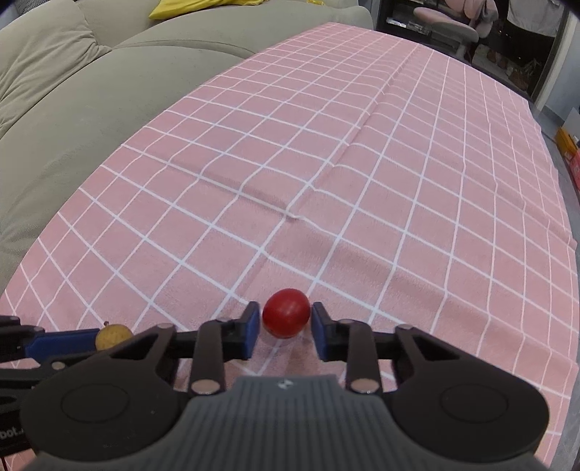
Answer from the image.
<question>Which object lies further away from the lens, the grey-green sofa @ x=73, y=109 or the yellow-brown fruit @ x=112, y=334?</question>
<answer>grey-green sofa</answer>
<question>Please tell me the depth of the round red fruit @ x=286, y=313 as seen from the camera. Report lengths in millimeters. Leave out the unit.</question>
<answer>154</answer>
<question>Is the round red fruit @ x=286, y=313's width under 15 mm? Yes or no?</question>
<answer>No.</answer>
